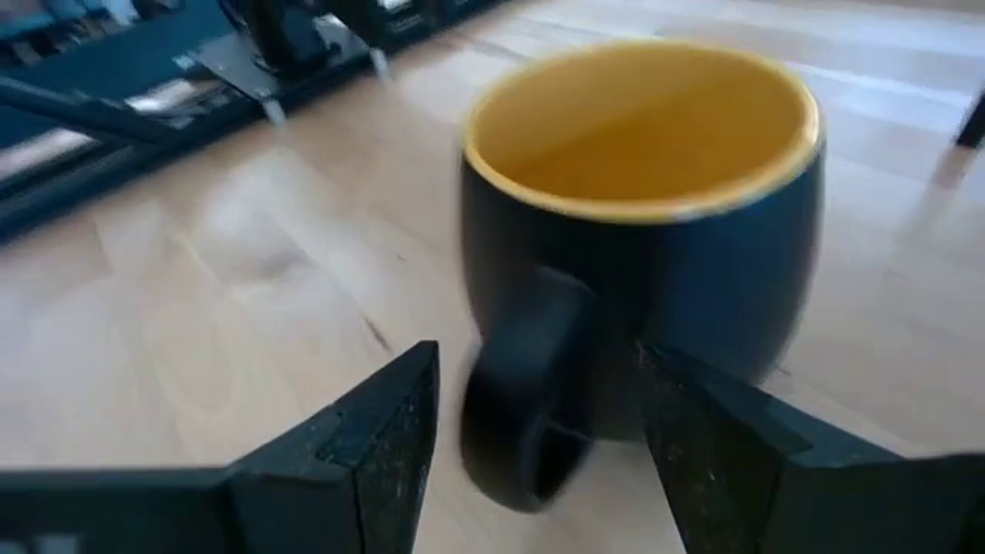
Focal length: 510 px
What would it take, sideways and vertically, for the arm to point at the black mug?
4.3 centimeters to the right and 3.6 centimeters up, then it's aligned.
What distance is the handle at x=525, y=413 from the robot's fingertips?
Distance is 1.2 centimeters.
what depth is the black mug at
17.9 centimeters, roughly.
